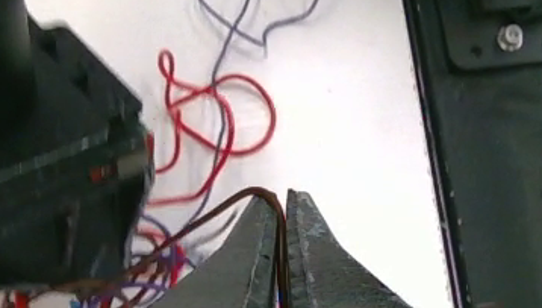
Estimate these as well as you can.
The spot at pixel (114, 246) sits 0.222 m from the camera.
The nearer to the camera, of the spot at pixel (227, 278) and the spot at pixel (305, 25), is the spot at pixel (227, 278).
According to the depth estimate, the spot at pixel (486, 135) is 0.347 m from the camera.
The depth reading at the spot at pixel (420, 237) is 0.334 m.
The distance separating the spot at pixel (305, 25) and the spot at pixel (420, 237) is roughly 0.133 m.
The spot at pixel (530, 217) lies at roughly 0.335 m from the camera.
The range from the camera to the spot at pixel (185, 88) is 0.360 m.
